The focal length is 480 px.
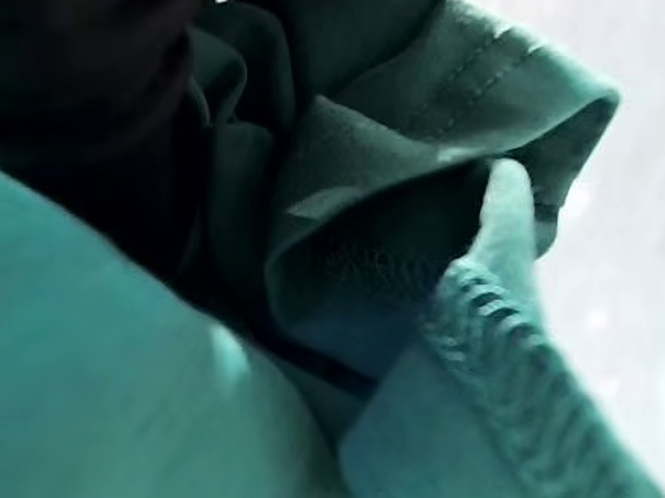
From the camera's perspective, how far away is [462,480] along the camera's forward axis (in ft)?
0.235

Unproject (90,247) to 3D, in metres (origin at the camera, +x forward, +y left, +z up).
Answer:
(0.074, 0.040, 0.000)

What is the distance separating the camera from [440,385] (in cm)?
7.9

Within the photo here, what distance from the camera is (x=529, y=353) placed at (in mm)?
64

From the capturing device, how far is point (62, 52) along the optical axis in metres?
0.073

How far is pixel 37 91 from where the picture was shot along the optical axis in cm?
8.6

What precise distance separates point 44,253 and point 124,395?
32mm

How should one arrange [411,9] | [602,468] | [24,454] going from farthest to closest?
[411,9]
[602,468]
[24,454]

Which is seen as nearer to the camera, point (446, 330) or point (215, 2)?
point (446, 330)

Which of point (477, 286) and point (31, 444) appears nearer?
point (31, 444)

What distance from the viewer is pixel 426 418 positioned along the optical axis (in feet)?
0.247

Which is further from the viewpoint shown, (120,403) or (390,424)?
(390,424)

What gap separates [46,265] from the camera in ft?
0.190

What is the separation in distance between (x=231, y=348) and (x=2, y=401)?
0.037 meters

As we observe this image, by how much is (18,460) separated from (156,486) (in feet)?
0.045

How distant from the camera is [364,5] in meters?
0.104

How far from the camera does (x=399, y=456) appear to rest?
72 mm

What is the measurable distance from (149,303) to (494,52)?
0.075 meters

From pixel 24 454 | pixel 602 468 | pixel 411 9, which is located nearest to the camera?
pixel 24 454

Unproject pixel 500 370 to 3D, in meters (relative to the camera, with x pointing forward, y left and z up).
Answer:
(0.074, -0.025, -0.018)

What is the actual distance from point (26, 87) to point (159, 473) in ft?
0.250

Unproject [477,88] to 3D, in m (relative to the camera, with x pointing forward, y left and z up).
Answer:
(0.094, -0.025, 0.028)
